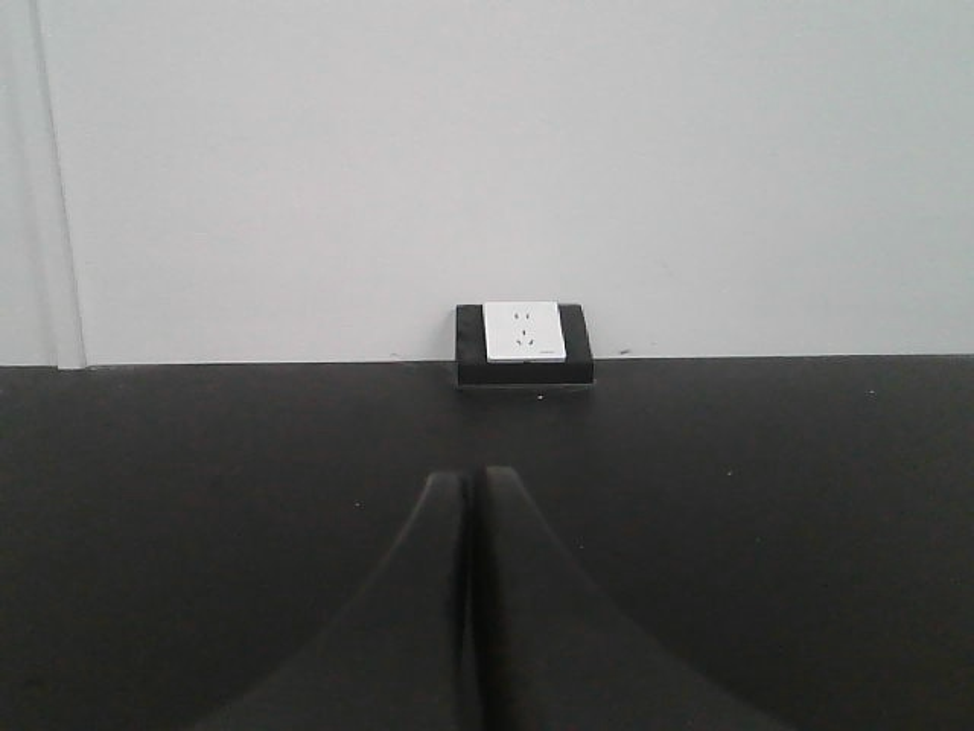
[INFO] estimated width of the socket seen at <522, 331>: 84 mm
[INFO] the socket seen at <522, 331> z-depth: 824 mm
